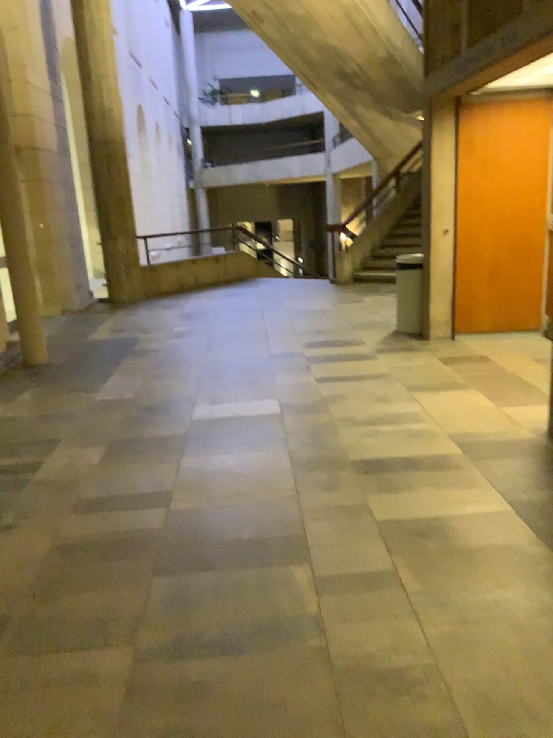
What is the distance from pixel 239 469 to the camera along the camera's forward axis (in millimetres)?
3176

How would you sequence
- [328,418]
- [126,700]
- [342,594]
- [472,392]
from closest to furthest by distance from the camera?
[126,700] → [342,594] → [328,418] → [472,392]

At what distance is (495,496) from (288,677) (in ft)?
4.60

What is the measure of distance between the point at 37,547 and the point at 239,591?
0.94 meters

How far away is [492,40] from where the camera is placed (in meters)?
3.79

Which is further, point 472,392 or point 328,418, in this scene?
point 472,392

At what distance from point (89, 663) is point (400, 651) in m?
0.94

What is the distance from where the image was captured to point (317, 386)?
449 centimetres

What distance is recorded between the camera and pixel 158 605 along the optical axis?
2.12 meters

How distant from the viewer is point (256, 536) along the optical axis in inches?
99.7

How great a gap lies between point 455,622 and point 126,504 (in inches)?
61.9

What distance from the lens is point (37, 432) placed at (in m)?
3.89

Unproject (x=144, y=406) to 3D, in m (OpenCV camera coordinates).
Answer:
(-0.92, 0.32, 4.30)

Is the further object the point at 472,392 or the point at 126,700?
the point at 472,392

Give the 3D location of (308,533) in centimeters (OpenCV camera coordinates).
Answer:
(14, 71, 253)

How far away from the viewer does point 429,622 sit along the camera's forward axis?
1.96 meters

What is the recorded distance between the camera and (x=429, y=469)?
10.0 ft

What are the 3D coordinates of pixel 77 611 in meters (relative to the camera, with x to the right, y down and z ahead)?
(-0.68, 0.86, 2.12)

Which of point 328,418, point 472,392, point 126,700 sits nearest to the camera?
point 126,700

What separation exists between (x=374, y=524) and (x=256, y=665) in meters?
0.91

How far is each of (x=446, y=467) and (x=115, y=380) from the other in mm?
2901

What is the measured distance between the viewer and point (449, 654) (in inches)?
71.5
